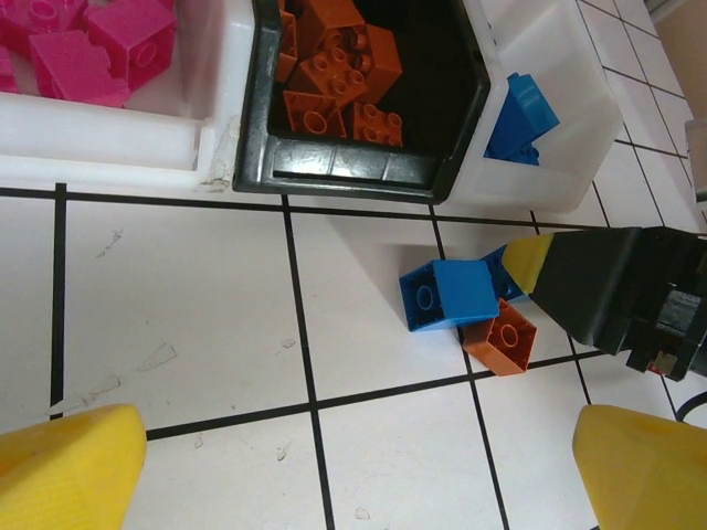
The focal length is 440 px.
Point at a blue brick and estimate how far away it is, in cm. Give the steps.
Position in the image: (447, 293)
Endpoints: (403, 301), (492, 284)
Size in the image = sqrt((492 - 403)^2 + (301 - 284)^2) = 91 px
True size: about 4.9 cm
Depth = focal length * true size / size in the image = 440 * 4.9 / 91 = 23.7 cm
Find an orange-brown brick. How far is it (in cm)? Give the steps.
Position in the image: (369, 124)
Endpoints: (347, 118), (401, 128)
Size in the image = sqrt((401 - 347)^2 + (128 - 118)^2) = 55 px
True size: about 3.2 cm
Depth = focal length * true size / size in the image = 440 * 3.2 / 55 = 25.6 cm
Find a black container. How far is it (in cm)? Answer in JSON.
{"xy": [440, 93], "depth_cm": 23.6}
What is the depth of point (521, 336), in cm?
25.4
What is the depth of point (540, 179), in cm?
27.6
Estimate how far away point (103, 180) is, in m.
0.163
